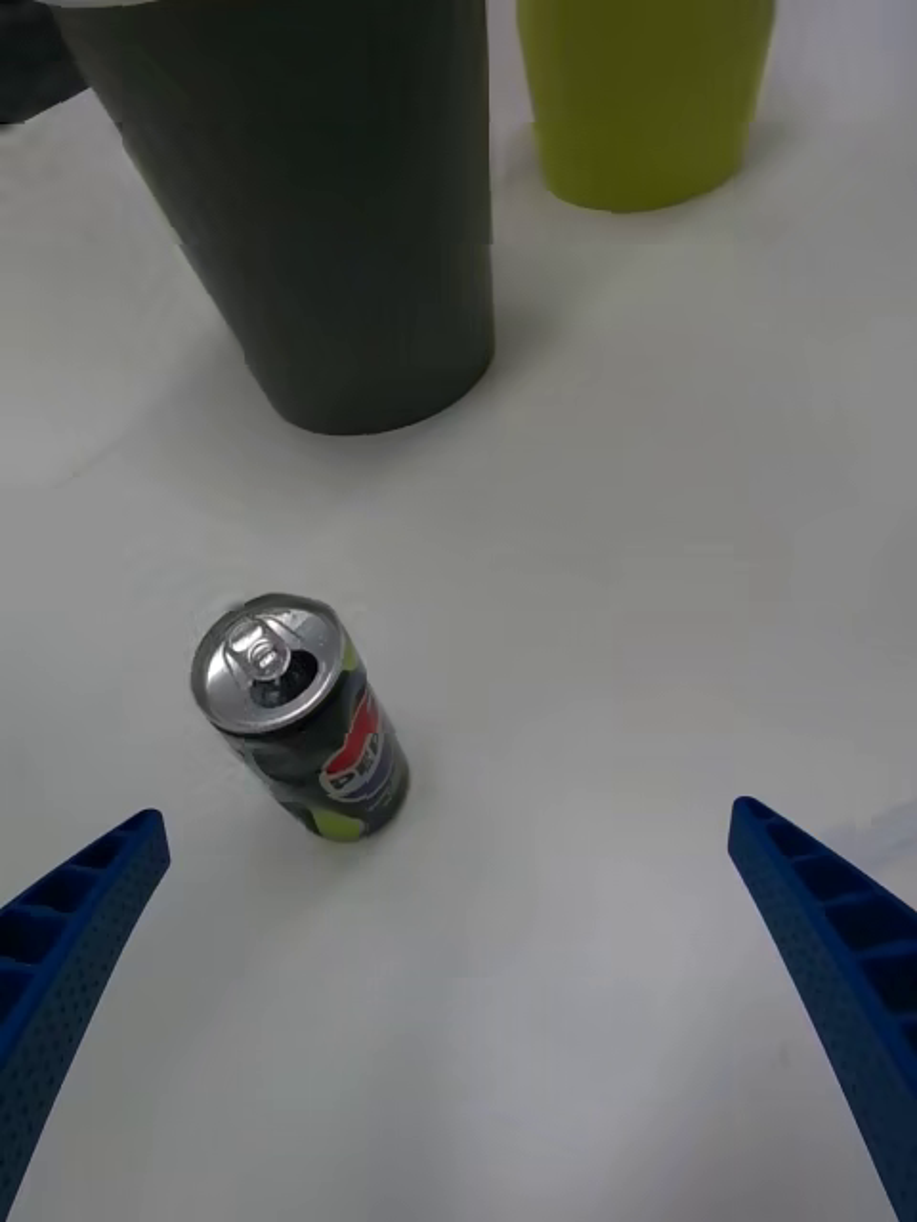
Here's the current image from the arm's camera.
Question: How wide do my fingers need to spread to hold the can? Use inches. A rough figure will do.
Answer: roughly 2 in

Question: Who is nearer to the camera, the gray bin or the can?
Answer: The can, it seems.

